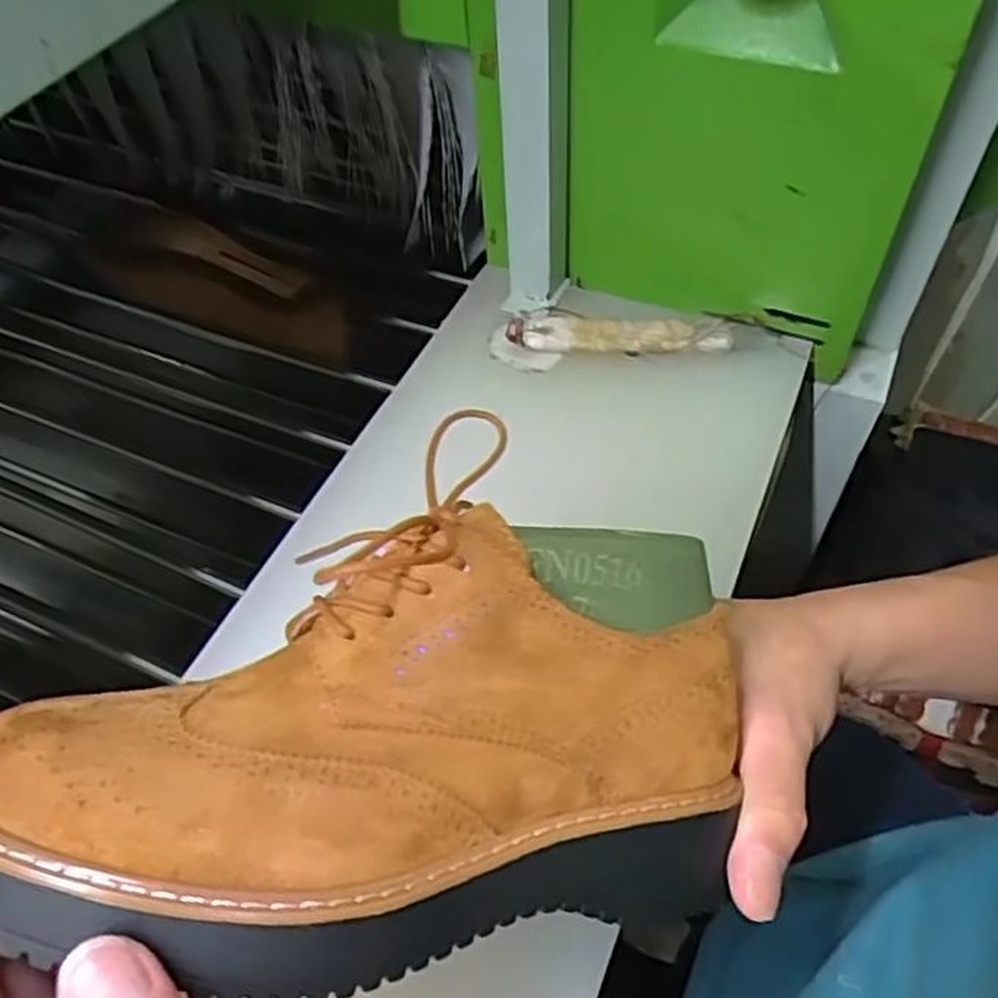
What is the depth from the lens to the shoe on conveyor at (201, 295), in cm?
66.8
